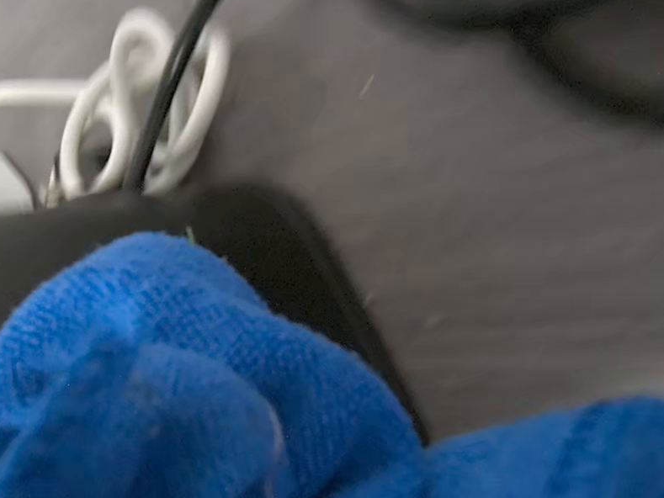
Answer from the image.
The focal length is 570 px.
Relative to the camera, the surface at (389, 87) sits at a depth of one hundred sixty-four millimetres.
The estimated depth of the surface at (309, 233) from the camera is one hundred seventy-seven millimetres.
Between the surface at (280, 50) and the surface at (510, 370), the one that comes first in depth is the surface at (510, 370).
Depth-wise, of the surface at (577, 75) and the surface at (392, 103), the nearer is the surface at (577, 75).
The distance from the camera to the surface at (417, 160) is one hundred sixty-one millimetres.
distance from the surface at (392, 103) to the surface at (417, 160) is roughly seventeen millimetres
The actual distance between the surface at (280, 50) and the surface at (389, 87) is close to forty-four millimetres.
